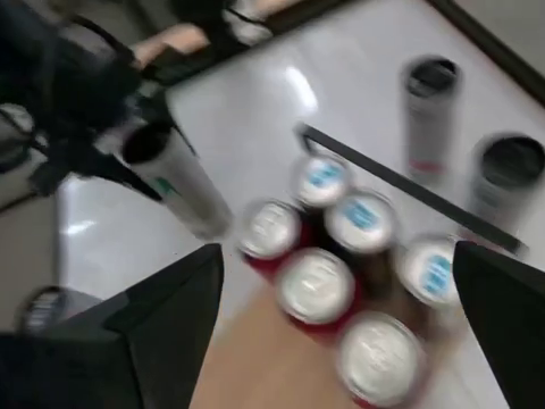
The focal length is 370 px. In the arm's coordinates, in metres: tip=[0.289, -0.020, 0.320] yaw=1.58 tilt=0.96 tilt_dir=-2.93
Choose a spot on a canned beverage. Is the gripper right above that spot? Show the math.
Canned beverage: pixel (275, 233)
Where the gripper would land: (386, 361)
Gap right in the picture ≈ -0.078 m
Gap up in the picture ≈ 0.101 m
Picture right, in the arm's axes = (cos(yaw), sin(yaw)) = (cos(1.58), sin(1.58)) = (-0.009, 1.000)
Picture up, in the arm's axes = (-sin(yaw), cos(yaw)) = (-1.000, -0.009)
Move = gap right · picture right + gap up · picture up = -0.078 · (-0.009, 1.000) + 0.101 · (-1.000, -0.009) = (-0.100, -0.079) m
Goal = tip + move = (0.289, -0.020) + (-0.100, -0.079) = (0.189, -0.099) m
Length of the move = √((-0.100)² + (-0.079)²) = 0.127 m
Lined up (within 0.02 m)? 0.127 ≥ 0.02, so no
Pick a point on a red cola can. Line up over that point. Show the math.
Red cola can: pixel (318, 291)
Where the gripper would land: (386, 361)
Gap right in the picture ≈ -0.043 m
Gap up in the picture ≈ 0.049 m
Picture right, in the arm's axes = (cos(yaw), sin(yaw)) = (cos(1.58), sin(1.58)) = (-0.009, 1.000)
Picture up, in the arm's axes = (-sin(yaw), cos(yaw)) = (-1.000, -0.009)
Move = gap right · picture right + gap up · picture up = -0.043 · (-0.009, 1.000) + 0.049 · (-1.000, -0.009) = (-0.049, -0.043) m
Goal = tip + move = (0.289, -0.020) + (-0.049, -0.043) = (0.240, -0.063) m
Length of the move = √((-0.049)² + (-0.043)²) = 0.065 m
Lined up before the move (within 0.02 m)? 0.065 ≥ 0.02, so no
